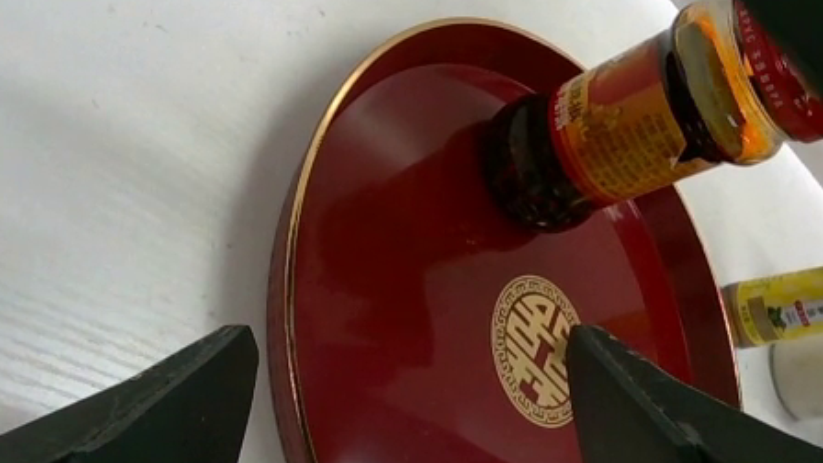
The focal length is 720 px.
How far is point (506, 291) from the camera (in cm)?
32.2
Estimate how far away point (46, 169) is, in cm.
20.0
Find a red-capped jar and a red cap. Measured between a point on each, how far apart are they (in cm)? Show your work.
Red-capped jar: at (708, 94), depth ≈ 25.5 cm
Red cap: at (794, 105), depth ≈ 24.1 cm
Offset across the image ≈ 2.5 cm
Depth offset = 25.5 - 24.1 = 1.4 cm
Straight-line distance = √(offset across the image² + depth offset²) = √(2.5² + 1.4²) = 2.9 cm
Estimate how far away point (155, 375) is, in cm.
11.2
